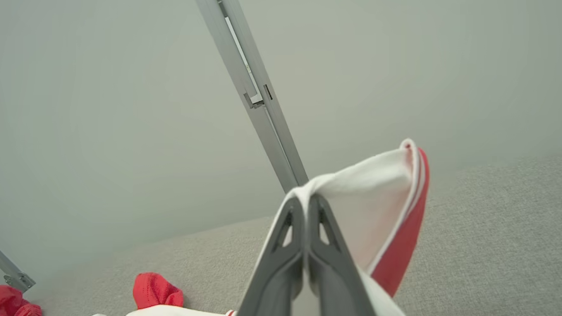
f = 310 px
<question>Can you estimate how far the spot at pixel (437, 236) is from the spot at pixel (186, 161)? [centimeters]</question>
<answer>59.5 centimeters</answer>
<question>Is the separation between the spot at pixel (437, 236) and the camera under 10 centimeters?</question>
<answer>no</answer>
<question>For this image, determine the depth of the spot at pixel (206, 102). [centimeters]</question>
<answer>68.8 centimeters</answer>
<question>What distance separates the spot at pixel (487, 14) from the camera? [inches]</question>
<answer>22.1 inches</answer>
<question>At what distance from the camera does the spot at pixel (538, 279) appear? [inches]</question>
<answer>8.7 inches</answer>
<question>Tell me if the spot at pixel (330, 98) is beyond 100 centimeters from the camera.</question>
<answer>no</answer>
